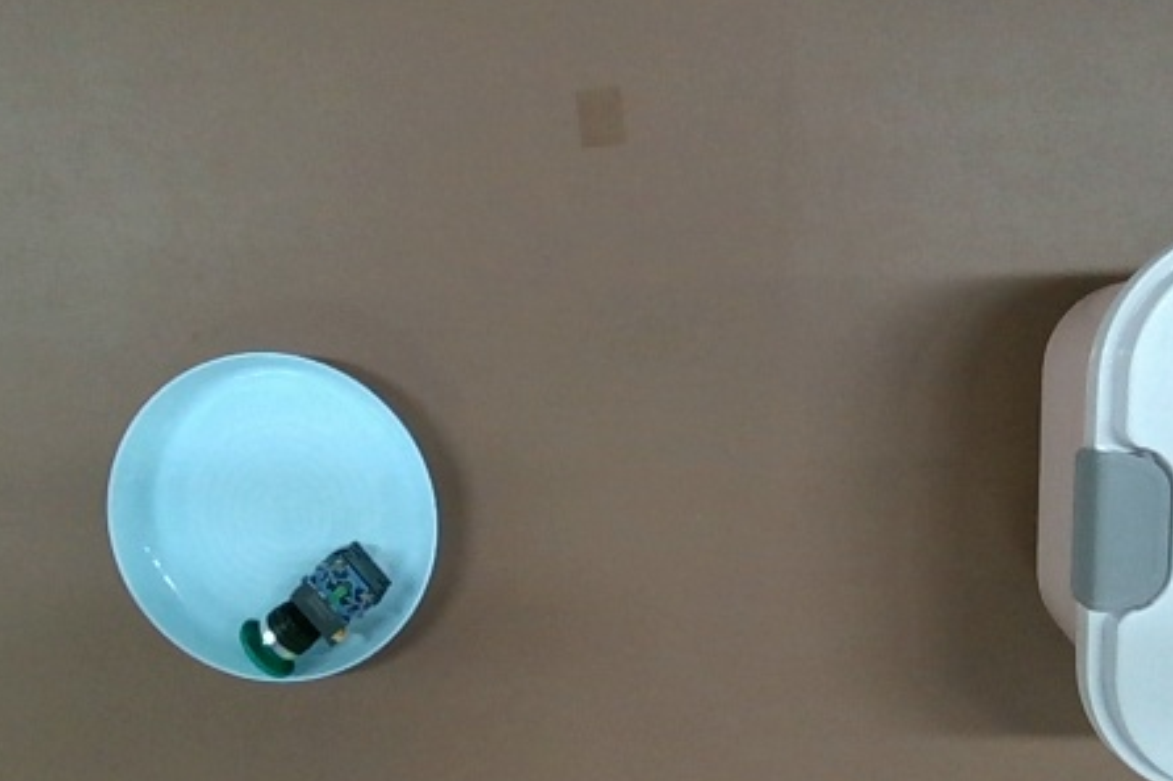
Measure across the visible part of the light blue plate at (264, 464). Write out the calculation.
Actual size ~ 18.6 cm
Opposite edges: (153, 398), (393, 638)
Apparent size = sqrt((393 - 153)**2 + (638 - 398)**2) = 339 px
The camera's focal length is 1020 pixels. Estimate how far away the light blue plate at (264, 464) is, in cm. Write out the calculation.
Distance from the camera = focal length * actual size / apparent size = 1020 * 18.6 / 339 = 56.0 cm
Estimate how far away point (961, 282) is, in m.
0.54
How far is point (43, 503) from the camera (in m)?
0.58
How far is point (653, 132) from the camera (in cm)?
53.8
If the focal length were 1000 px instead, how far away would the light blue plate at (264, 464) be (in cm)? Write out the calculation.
Distance from the camera = focal length * actual size / apparent size = 1000 * 18.6 / 339 = 54.9 cm
